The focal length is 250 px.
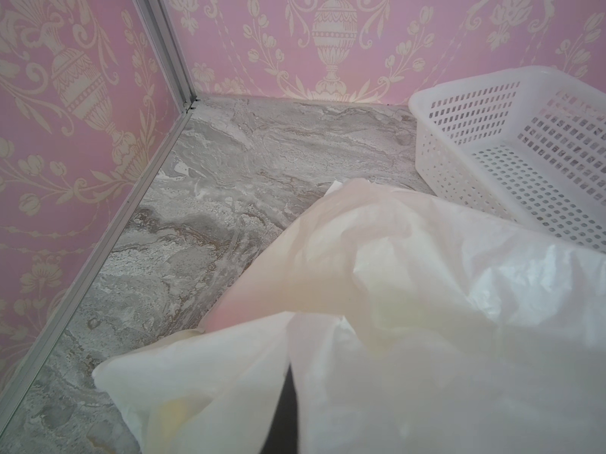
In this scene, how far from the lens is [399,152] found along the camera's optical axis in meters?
0.444

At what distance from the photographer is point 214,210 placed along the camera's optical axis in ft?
1.242

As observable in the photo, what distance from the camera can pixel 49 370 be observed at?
26.9 centimetres

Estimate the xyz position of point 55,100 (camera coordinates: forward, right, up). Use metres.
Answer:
(0.325, -0.314, 0.150)

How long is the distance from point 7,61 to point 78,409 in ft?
1.136

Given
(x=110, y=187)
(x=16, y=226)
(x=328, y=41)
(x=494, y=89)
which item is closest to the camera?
(x=16, y=226)

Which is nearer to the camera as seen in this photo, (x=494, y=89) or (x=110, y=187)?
(x=494, y=89)

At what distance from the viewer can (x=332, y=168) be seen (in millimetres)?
424

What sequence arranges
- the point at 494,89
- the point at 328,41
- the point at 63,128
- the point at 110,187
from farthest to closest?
1. the point at 328,41
2. the point at 110,187
3. the point at 494,89
4. the point at 63,128

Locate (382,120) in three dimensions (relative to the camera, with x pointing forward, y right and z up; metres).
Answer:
(0.494, 0.156, 0.196)

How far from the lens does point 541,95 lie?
1.280 feet

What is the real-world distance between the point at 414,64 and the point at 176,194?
0.485 meters

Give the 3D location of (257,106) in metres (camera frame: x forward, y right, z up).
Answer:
(0.523, -0.093, 0.233)

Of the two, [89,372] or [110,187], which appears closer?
[89,372]

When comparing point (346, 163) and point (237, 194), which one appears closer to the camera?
point (237, 194)

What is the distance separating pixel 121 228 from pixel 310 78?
43.1 cm

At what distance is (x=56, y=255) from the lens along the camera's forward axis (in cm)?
34.6

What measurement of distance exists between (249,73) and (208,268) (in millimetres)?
410

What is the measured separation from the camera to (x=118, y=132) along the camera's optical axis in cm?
42.6

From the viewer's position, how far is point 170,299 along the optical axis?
0.308 meters

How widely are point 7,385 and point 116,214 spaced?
236 mm

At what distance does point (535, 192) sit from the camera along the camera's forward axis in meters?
0.380

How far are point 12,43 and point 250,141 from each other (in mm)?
291
